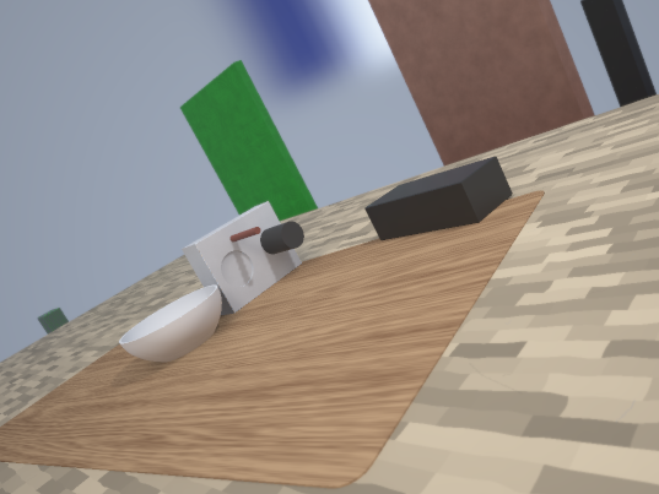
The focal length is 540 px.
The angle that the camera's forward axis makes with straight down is 79 degrees.
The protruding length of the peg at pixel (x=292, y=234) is 3.9 centimetres.
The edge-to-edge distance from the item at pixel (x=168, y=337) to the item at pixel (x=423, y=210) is 15.7 centimetres.
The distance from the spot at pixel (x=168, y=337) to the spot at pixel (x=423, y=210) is 24.1 centimetres.
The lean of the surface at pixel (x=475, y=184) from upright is 0 degrees.
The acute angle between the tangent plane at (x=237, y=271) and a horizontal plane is 90 degrees.
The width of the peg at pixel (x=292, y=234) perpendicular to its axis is 2.8 centimetres.
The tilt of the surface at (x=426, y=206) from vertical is 0 degrees.
